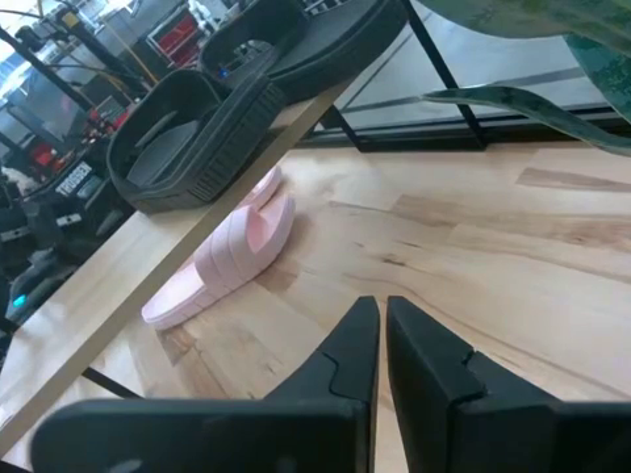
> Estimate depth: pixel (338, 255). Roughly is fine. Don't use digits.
Four hundred thirty-two millimetres
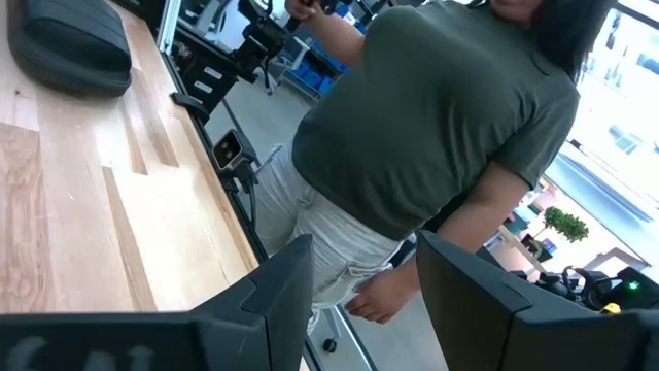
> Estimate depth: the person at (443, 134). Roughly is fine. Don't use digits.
Five hundred twenty millimetres
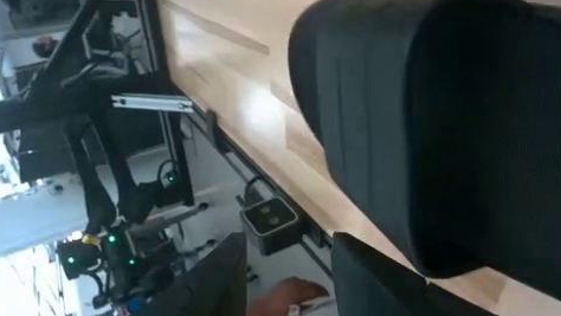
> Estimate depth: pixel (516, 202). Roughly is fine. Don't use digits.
One hundred forty-two millimetres
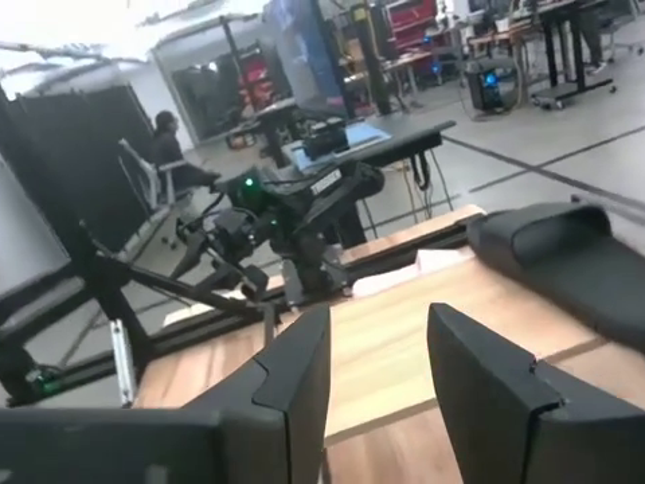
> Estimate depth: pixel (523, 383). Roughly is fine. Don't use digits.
Sixty-four millimetres
